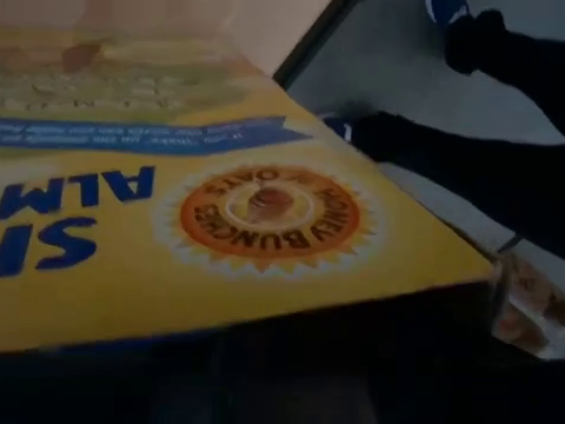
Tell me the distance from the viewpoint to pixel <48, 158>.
The depth at pixel <48, 158> is 0.112 meters.
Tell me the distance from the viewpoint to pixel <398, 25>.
The depth at pixel <398, 25> is 1.057 meters.
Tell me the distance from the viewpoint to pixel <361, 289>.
The depth at pixel <361, 289> is 0.076 meters.
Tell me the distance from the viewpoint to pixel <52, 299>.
The depth at pixel <52, 299> is 0.069 meters.
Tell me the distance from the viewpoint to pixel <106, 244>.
The depth at pixel <106, 244> is 0.083 meters.
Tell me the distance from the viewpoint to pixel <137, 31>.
The depth at pixel <137, 31> is 0.306 meters.
